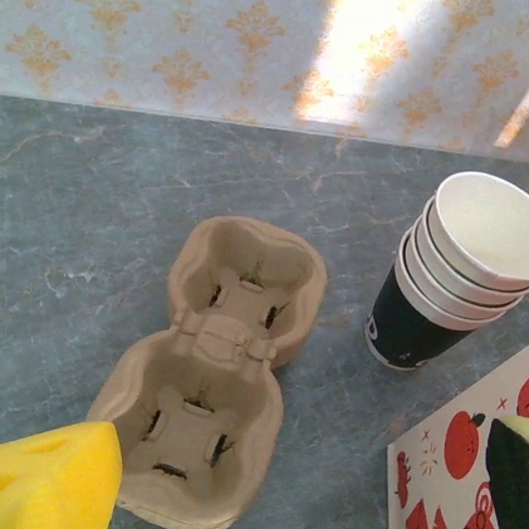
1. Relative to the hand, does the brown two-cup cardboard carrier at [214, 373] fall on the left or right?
left
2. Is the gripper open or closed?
Wide open
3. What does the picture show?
A brown pulp cup carrier lies on a grey marbled surface beside a stack of paper cups and a white box or card with red fruit pictures, with patterned wallpaper behind.
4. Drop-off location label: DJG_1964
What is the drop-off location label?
The drop-off location label is DJG_1964.
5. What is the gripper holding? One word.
Nothing
